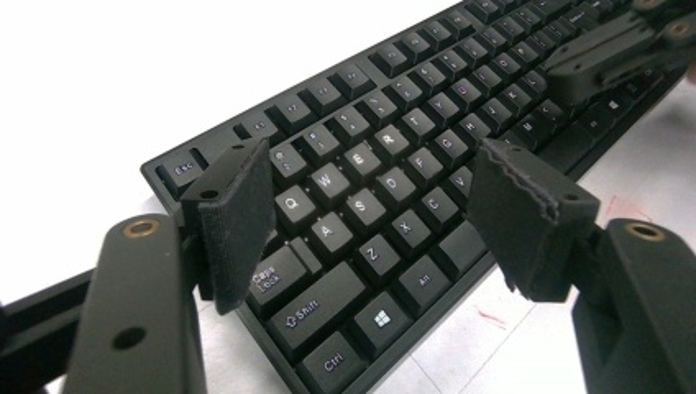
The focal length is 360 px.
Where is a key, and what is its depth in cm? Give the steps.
Position in the image: (307, 317)
Edges: (278, 343), (357, 276)
Size in the image = √((357 - 278)² + (343 - 276)²) = 104 px
True size ≈ 3.8 cm
Distance = focal length · true size / size in the image = 360 · 3.8 / 104 = 13.2 cm
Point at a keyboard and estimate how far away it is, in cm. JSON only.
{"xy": [378, 258], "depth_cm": 14.5}
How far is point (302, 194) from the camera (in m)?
0.151
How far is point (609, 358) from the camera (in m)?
0.061
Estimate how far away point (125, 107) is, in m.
0.181
